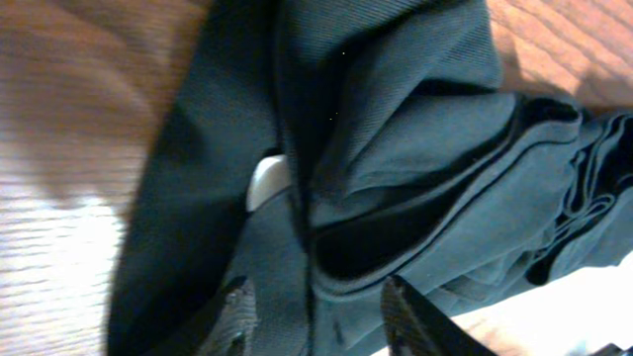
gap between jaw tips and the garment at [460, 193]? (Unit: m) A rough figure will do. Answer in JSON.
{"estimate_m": 0.09}
